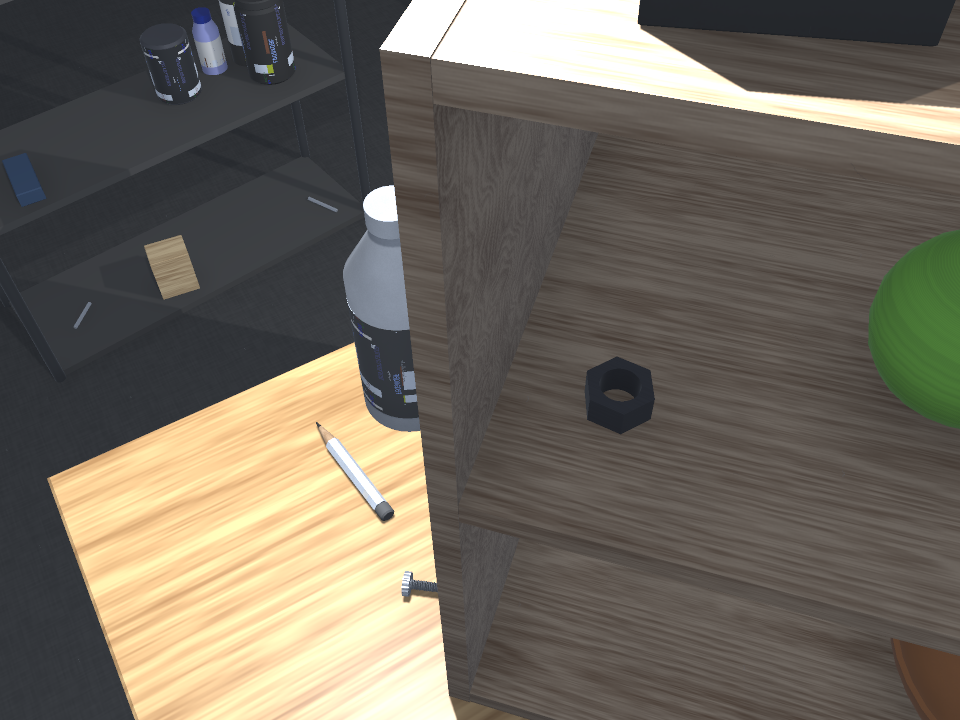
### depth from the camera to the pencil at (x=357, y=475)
approx. 59.8 centimetres

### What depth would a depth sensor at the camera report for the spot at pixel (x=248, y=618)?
approx. 54.7 centimetres

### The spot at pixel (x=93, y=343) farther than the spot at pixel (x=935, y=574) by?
approx. 132.2 centimetres

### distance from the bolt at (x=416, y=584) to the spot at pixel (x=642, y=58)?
approx. 39.9 centimetres

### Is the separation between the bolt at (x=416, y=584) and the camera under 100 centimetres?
yep

